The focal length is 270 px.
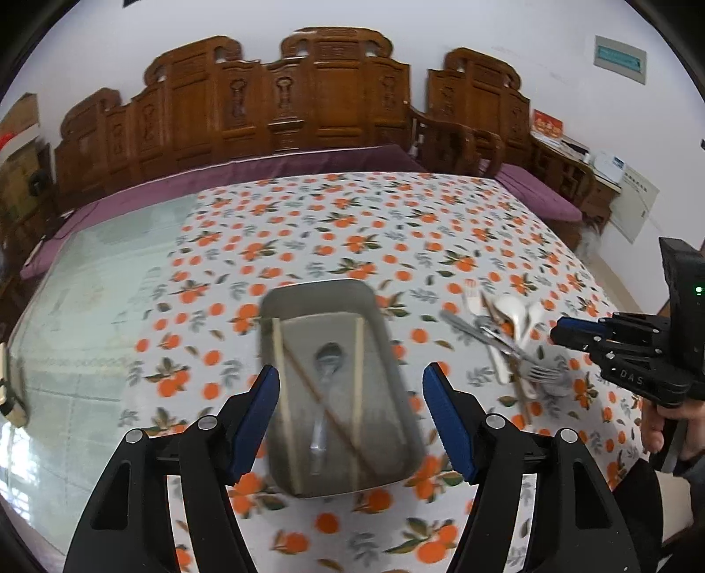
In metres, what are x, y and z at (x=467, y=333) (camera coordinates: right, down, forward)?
(0.146, 0.042, 0.318)

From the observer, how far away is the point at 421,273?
0.388 m

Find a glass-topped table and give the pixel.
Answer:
(97, 287)

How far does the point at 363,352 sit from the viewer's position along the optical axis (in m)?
0.294

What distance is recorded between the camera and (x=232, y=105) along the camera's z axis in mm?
914

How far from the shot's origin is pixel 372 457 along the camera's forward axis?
21.8 cm

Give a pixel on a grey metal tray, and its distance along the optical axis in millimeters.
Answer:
(372, 309), 296 millimeters

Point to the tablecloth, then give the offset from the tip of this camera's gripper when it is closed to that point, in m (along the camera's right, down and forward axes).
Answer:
(353,221), offset (0.002, -0.178, 0.347)

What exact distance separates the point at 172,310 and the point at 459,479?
406 millimetres

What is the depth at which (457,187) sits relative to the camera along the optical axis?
2.051 feet

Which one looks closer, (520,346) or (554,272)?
(520,346)

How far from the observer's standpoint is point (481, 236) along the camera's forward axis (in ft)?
1.553

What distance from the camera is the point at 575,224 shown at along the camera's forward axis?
0.925 metres

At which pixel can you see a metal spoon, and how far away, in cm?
(328, 355), 28.8 cm

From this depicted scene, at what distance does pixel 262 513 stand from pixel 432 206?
0.583 meters

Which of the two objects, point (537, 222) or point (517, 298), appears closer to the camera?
point (517, 298)

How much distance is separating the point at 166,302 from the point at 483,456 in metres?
0.410

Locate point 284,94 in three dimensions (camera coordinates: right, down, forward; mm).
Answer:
(-304, -933, 940)

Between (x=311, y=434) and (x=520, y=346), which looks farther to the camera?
(x=520, y=346)

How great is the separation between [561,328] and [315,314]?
0.269 meters

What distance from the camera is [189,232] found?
450 mm
